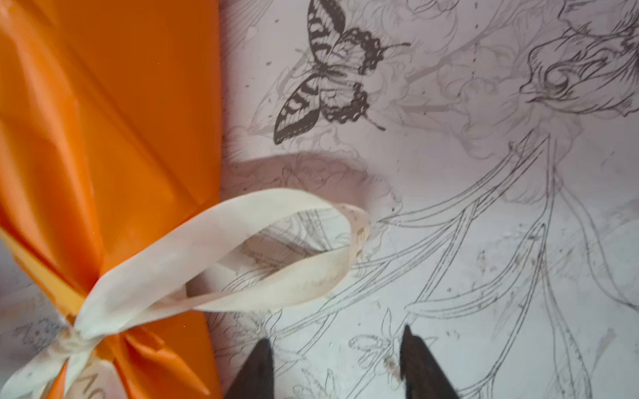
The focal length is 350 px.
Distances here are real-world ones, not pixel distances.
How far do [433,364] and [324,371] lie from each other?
13.5 cm

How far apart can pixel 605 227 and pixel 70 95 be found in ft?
0.796

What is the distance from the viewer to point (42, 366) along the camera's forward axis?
0.190 meters

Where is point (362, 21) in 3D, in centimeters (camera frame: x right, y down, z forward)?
(2.5, -9.6, 18.8)

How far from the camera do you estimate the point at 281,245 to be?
0.211 meters

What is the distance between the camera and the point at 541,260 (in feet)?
0.547

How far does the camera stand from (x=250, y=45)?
0.211 metres

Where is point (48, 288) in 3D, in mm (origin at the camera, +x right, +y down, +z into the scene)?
(-132, 40, 182)

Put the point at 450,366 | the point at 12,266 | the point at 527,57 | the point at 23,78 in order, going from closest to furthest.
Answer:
the point at 23,78
the point at 527,57
the point at 450,366
the point at 12,266

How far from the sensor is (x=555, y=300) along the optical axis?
16.6 cm

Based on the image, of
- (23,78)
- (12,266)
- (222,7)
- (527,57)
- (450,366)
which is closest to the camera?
(23,78)

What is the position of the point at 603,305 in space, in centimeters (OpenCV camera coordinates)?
(13.2, 4.5, 16.0)

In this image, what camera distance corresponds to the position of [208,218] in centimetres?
18.8

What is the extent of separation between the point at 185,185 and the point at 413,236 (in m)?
0.123

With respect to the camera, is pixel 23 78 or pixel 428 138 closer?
pixel 23 78

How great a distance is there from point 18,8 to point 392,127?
0.168m

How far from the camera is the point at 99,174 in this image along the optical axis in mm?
162

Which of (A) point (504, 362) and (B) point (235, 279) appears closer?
(A) point (504, 362)

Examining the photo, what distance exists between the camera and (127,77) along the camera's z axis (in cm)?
16.2

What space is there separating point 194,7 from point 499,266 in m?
0.206

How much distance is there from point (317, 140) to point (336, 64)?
0.140 feet

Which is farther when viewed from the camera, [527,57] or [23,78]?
[527,57]

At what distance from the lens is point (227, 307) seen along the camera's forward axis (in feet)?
0.650
